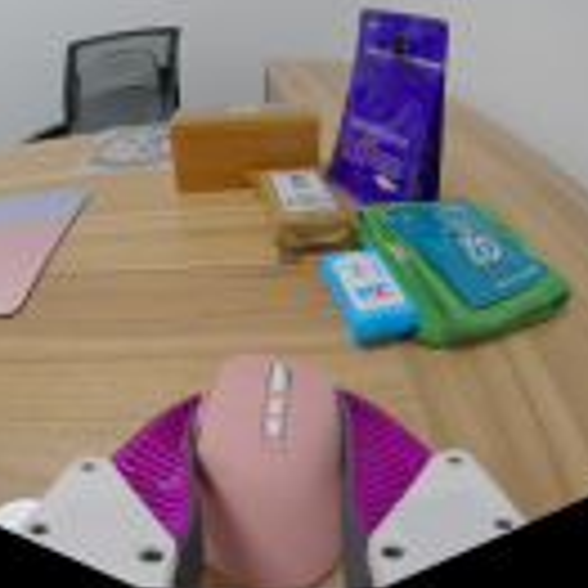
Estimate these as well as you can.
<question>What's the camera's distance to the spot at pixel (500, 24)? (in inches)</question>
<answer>24.1 in</answer>
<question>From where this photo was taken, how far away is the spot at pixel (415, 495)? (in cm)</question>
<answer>8.6 cm</answer>
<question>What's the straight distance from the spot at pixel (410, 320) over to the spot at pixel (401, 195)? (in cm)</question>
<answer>14.5 cm</answer>
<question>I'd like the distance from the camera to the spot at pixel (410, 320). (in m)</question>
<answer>0.241 m</answer>
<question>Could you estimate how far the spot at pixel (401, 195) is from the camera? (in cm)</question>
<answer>33.9 cm</answer>
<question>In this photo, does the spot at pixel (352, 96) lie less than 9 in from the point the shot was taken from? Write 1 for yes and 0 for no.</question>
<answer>0</answer>
